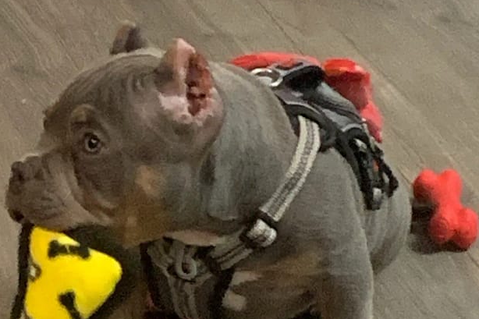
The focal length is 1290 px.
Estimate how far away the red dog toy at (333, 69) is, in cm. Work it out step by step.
Opposite edges: (231, 59), (382, 139)
Real size ≈ 21.4 cm
Size in the image = √((382 - 231)² + (139 - 59)²) = 171 px
Distance = focal length × real size / size in the image = 1290 × 21.4 / 171 = 161.4 cm
